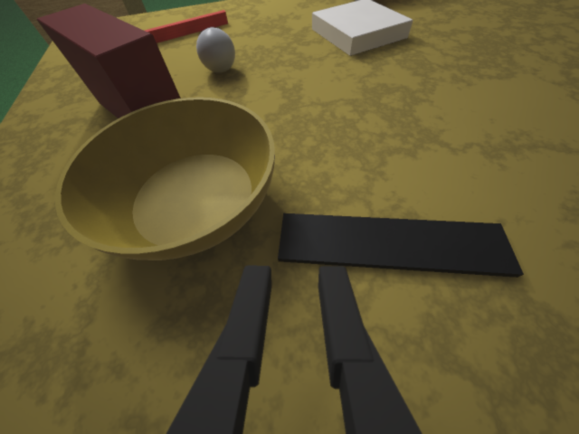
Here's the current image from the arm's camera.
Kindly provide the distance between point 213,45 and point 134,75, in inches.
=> 4.6 inches
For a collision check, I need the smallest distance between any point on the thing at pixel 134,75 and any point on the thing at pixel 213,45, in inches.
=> 2.6 inches
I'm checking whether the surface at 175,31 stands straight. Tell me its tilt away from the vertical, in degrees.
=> 0°
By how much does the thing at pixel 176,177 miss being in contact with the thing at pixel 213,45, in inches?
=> 4.6 inches
